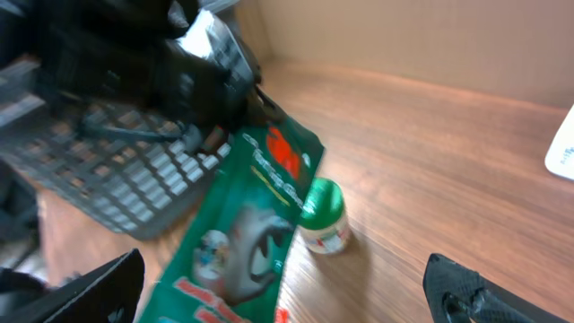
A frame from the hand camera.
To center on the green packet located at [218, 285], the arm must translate left.
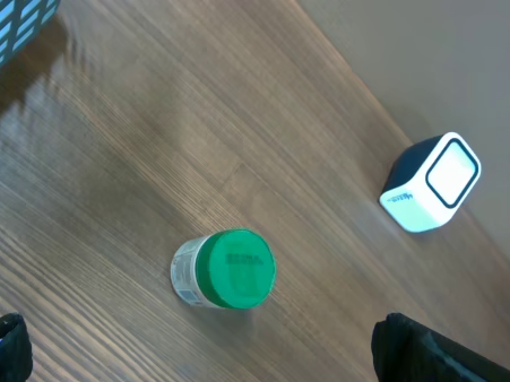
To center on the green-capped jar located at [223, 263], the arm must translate right.
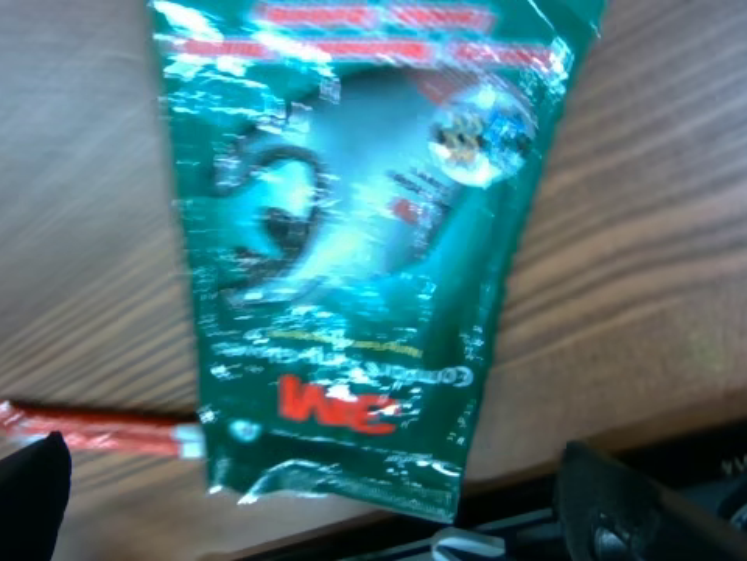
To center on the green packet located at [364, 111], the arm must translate right.
